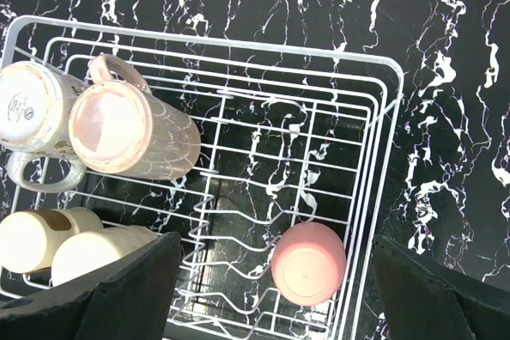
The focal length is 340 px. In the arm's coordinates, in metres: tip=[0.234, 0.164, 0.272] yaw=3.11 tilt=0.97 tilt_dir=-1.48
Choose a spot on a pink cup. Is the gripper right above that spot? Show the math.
Pink cup: at (309, 260)
Where the gripper would land: (303, 236)
Offset right in the image ≈ 0.006 m
Offset up in the image ≈ -0.019 m
Image right, in the arm's axes = (cos(yaw), sin(yaw)) = (cos(3.11), sin(3.11)) = (-1.000, 0.032)
Image up, in the arm's axes = (-sin(yaw), cos(yaw)) = (-0.032, -1.000)
Move = offset right * image right + offset up * image up = 0.006 * (-1.000, 0.032) + (-0.019) * (-0.032, -1.000) = (-0.005, 0.019) m
Goal = tip + move = (0.234, 0.164) + (-0.005, 0.019) = (0.229, 0.183) m
Distance to move = sqrt((-0.005)^2 + 0.019^2) = 0.01965 m
Lined up (within 0.02 m)? 0.01965 < 0.02, so yes
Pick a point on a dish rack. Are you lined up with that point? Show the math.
Dish rack: at (297, 139)
Where the gripper would land: (303, 236)
Offset right in the image ≈ -0.017 m
Offset up in the image ≈ 0.116 m
Image right, in the arm's axes = (cos(yaw), sin(yaw)) = (cos(3.11), sin(3.11)) = (-1.000, 0.032)
Image up, in the arm's axes = (-sin(yaw), cos(yaw)) = (-0.032, -1.000)
Move = offset right * image right + offset up * image up = -0.017 * (-1.000, 0.032) + 0.116 * (-0.032, -1.000) = (0.013, -0.117) m
Goal = tip + move = (0.234, 0.164) + (0.013, -0.117) = (0.247, 0.047) m
Distance to move = sqrt(0.013^2 + (-0.117)^2) = 0.118 m
Lined up (within 0.02 m)? 0.118 >= 0.02, so no
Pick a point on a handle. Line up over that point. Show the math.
Handle: at (19, 160)
Where the gripper would land: (303, 236)
Offset right in the image ≈ -0.284 m
Offset up in the image ≈ 0.075 m
Image right, in the arm's axes = (cos(yaw), sin(yaw)) = (cos(3.11), sin(3.11)) = (-1.000, 0.032)
Image up, in the arm's axes = (-sin(yaw), cos(yaw)) = (-0.032, -1.000)
Move = offset right * image right + offset up * image up = -0.284 * (-1.000, 0.032) + 0.075 * (-0.032, -1.000) = (0.282, -0.084) m
Goal = tip + move = (0.234, 0.164) + (0.282, -0.084) = (0.516, 0.080) m
Distance to move = sqrt(0.282^2 + (-0.084)^2) = 0.294 m
Already lined up (within 0.02 m)? 0.294 >= 0.02, so no
